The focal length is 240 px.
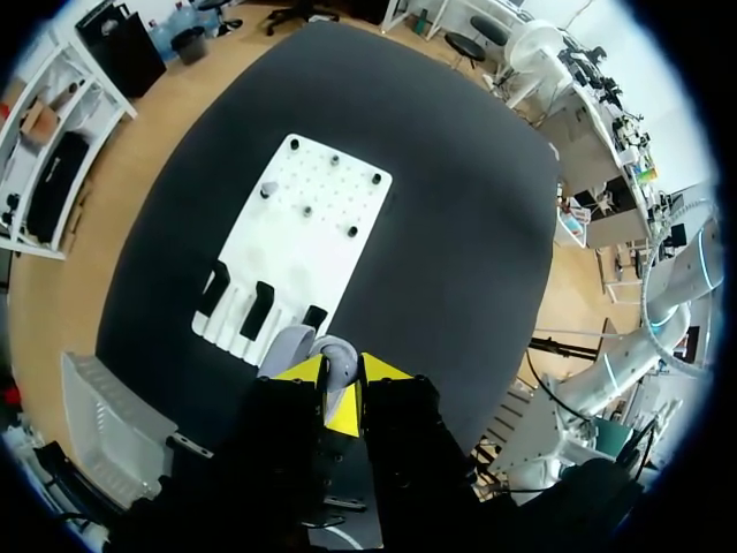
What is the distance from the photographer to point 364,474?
0.275m

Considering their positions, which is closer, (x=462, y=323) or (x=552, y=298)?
(x=462, y=323)

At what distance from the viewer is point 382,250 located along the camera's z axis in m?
0.309

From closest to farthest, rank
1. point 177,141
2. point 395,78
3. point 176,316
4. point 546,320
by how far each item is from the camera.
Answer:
point 176,316 → point 177,141 → point 395,78 → point 546,320

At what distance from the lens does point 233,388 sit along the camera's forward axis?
26.4cm

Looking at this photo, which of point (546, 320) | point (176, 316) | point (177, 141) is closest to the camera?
point (176, 316)

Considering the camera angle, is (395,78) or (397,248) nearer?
(397,248)

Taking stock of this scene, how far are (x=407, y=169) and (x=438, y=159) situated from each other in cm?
6.2

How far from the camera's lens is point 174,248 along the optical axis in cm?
26.7

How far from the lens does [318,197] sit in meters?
0.295

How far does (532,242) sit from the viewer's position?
0.356 metres

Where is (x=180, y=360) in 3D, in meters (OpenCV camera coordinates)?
(-0.235, 0.124, 0.255)

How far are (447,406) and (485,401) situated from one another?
7.9 cm

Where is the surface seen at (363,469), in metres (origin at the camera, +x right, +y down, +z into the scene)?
(0.017, 0.303, 0.276)

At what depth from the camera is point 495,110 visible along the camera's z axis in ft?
1.234

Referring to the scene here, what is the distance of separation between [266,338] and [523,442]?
0.588 meters

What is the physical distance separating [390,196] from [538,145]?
0.432m

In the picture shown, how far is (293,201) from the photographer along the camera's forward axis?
0.290m

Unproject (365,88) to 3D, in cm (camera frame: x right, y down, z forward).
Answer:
(2.2, -30.6, 33.0)

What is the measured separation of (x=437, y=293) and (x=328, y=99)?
33.7 centimetres

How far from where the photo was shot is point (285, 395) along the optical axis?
7.8 centimetres

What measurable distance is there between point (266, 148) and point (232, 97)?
142 mm

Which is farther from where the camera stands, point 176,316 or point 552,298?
point 552,298
